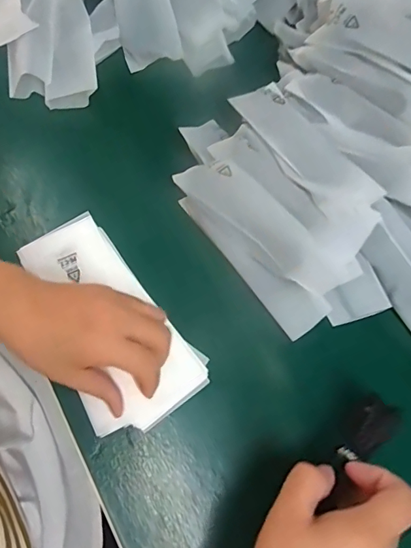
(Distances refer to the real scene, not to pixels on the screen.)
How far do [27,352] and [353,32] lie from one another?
0.377 meters

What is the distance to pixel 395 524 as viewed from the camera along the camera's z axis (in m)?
0.301

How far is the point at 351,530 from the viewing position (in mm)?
292

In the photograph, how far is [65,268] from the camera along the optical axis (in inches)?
14.85

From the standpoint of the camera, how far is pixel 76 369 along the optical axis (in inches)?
12.30

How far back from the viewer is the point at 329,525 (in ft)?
0.971

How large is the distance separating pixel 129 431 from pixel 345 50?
37.8cm

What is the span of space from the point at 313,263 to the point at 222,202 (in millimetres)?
89

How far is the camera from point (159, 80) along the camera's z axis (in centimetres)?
45.8

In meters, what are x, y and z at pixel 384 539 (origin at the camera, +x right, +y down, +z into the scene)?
(0.099, 0.154, 0.293)

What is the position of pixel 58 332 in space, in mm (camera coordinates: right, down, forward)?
(-104, 39, 296)

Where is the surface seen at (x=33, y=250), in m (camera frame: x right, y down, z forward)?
(-0.154, -0.022, 0.369)

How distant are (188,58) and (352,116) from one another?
0.173m

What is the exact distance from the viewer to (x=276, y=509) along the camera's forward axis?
0.306m

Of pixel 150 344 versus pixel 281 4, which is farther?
pixel 281 4

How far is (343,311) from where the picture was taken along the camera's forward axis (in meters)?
0.414

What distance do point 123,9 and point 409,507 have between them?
48.9cm

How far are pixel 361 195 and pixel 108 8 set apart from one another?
0.319 m

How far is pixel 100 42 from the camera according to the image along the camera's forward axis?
428 millimetres
